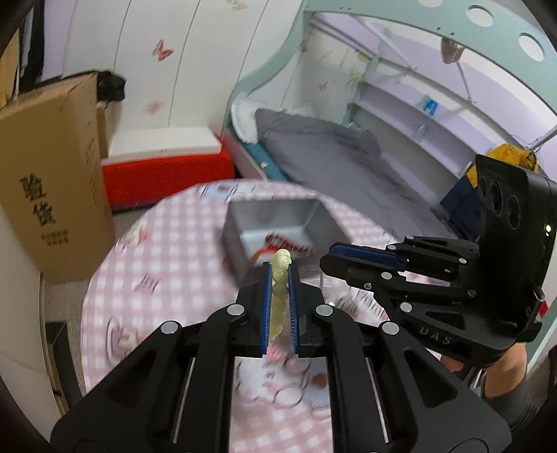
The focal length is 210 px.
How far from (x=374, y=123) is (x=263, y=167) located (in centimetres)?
127.1

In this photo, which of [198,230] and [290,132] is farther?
[290,132]

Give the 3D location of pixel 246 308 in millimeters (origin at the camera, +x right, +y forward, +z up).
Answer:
(-13, 79, -37)

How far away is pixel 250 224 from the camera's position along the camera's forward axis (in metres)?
0.299

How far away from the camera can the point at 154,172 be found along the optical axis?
94.0cm

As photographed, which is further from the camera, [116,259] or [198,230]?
[198,230]

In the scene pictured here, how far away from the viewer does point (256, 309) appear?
0.265ft

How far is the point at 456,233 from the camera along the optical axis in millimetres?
1058

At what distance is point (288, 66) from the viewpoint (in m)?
1.230

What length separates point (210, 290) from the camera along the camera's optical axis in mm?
228

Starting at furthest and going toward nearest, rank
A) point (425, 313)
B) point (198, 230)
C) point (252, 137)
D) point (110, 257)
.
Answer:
point (252, 137) → point (198, 230) → point (110, 257) → point (425, 313)

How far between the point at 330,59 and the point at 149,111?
1339 millimetres

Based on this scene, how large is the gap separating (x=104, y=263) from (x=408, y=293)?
0.301 meters

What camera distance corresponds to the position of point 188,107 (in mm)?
1130

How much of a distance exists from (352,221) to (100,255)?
85.8 centimetres

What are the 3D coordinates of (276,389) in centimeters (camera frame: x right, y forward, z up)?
(-0.4, 16.5, -17.5)

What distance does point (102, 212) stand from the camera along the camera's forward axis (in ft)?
2.274

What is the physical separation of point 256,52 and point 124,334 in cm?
145.4

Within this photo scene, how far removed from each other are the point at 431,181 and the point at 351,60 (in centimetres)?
116.5

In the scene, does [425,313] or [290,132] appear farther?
[290,132]

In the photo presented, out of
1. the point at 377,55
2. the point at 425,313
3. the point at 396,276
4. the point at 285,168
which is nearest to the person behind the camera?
the point at 425,313

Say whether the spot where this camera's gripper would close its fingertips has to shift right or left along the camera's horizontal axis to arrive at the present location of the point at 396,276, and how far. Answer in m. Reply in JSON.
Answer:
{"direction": "right", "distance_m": 0.074}

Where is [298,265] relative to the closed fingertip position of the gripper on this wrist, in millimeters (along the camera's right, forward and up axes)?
(21, 105, -21)

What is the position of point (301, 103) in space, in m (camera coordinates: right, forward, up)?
(0.168, 1.515, 0.868)

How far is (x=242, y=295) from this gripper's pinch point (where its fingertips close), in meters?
0.043

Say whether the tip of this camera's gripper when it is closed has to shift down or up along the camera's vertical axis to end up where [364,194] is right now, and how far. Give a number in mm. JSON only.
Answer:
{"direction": "up", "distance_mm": 130}

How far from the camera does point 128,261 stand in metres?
0.210
